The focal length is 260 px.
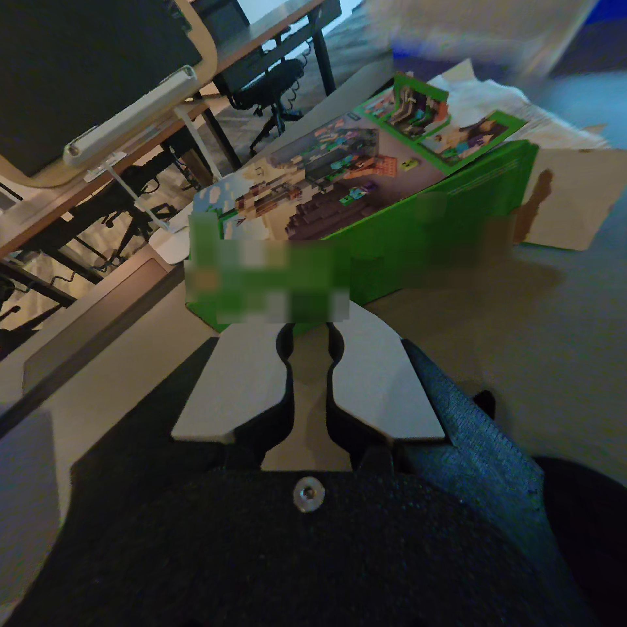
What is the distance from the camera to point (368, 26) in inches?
142.14

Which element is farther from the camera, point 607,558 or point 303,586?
point 607,558

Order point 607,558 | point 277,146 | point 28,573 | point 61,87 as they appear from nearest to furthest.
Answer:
point 607,558, point 28,573, point 61,87, point 277,146

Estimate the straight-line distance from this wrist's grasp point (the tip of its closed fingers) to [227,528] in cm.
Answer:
11.0

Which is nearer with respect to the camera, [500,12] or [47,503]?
[500,12]

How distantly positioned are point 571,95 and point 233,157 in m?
1.931

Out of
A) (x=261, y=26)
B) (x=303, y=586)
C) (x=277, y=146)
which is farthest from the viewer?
(x=261, y=26)

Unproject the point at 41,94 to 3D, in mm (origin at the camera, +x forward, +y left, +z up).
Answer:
(308, 318, 256)

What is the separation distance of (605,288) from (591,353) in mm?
55

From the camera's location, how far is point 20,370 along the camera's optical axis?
41.2 centimetres

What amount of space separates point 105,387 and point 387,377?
36.8cm

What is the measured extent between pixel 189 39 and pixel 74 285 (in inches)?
107.86

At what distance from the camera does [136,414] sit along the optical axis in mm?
67

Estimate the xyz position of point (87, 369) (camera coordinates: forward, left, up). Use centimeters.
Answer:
(35.1, 30.2, -7.4)

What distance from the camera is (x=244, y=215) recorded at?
9.25 inches

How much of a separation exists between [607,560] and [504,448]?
0.122 metres

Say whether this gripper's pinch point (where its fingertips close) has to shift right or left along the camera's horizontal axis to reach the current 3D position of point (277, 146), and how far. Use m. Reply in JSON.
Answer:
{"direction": "left", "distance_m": 0.076}

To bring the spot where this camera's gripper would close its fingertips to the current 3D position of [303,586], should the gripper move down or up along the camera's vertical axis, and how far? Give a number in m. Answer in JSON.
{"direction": "down", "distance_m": 0.049}

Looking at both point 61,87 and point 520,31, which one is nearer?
point 520,31

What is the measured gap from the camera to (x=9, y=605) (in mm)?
210

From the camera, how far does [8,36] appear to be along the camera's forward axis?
290mm

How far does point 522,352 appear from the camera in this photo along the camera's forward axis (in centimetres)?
18.4

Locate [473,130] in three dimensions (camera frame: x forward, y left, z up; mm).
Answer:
(184, -112, 128)

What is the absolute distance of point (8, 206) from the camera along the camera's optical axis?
3.704 meters

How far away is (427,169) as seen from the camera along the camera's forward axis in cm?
18.5

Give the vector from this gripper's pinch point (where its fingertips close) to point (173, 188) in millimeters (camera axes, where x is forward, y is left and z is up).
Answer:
(2628, 1473, 1304)

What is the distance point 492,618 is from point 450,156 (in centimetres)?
22.0
